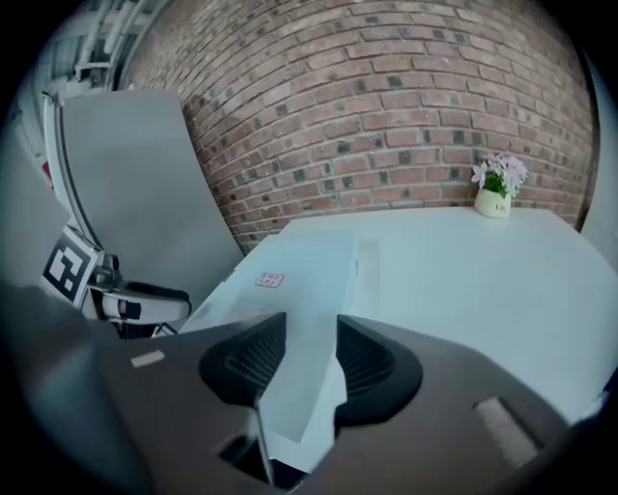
> Estimate how far from the lens the surface at column 272, row 276 is.
23.7 cm
> depth from camera for the surface at column 278, row 123
40.1 cm
> What's the spatial distance between the surface at column 383, row 306 and the surface at column 389, row 307?
0.9 cm
> Is the surface at column 346, row 143 nearer to the camera than the surface at column 389, row 307, or the other way round?
The surface at column 389, row 307
> Can you measure the surface at column 346, row 143 to the surface at column 253, row 113?
34.9 cm
